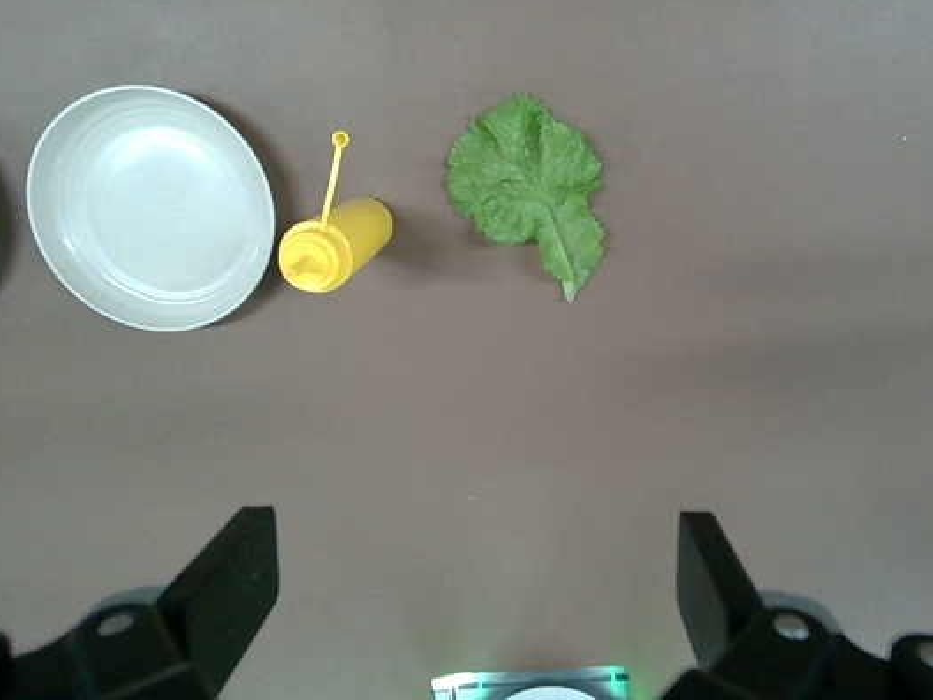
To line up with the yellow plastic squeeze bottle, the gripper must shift left.
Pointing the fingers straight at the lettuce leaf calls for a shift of 9 millimetres right and 101 millimetres up.
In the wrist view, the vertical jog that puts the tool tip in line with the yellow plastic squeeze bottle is 47 millimetres up.
